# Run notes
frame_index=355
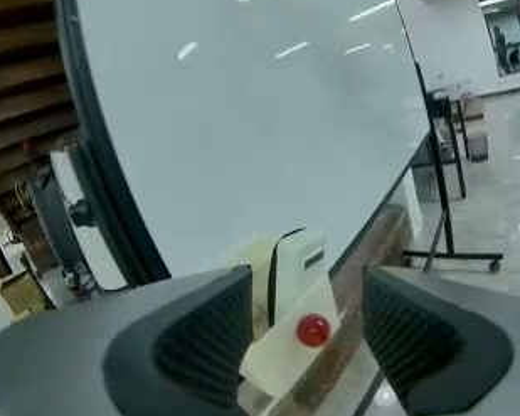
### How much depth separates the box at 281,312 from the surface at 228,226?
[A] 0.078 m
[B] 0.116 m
[A] 0.078 m

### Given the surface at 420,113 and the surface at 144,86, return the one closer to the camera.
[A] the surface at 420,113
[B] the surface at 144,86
[B] the surface at 144,86

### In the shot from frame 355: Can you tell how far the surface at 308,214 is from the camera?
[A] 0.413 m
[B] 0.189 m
[A] 0.413 m

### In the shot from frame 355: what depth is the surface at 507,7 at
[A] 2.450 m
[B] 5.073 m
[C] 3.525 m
[A] 2.450 m

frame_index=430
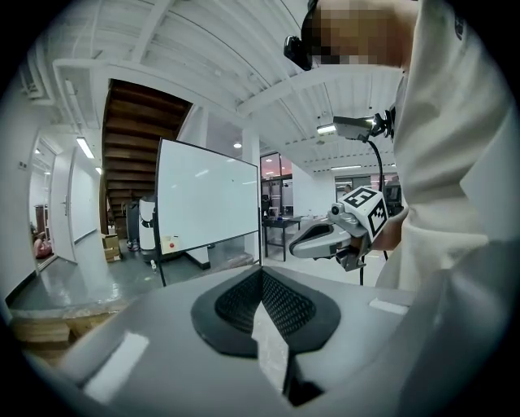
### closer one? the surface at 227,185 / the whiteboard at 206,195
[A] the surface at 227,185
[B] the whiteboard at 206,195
[B] the whiteboard at 206,195

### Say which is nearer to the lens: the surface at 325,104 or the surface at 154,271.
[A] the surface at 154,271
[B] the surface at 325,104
[A] the surface at 154,271

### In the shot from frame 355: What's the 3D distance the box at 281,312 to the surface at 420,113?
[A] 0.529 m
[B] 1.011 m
[B] 1.011 m

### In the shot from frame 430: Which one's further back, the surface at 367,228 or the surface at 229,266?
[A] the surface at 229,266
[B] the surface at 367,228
[A] the surface at 229,266

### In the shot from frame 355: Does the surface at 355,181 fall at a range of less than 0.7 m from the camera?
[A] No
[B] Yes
[B] Yes

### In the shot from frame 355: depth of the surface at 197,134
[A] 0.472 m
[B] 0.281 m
[B] 0.281 m

